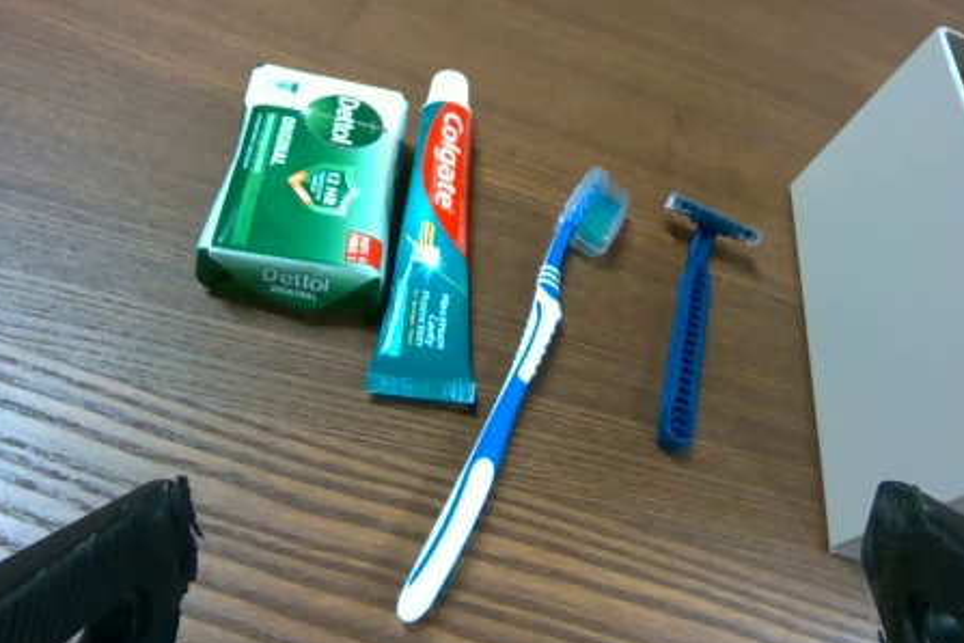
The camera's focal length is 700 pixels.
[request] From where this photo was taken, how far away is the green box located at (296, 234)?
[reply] 21.5 centimetres
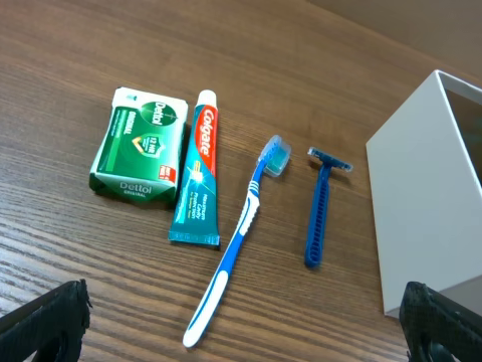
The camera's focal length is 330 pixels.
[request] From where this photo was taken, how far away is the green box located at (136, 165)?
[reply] 21.6 centimetres
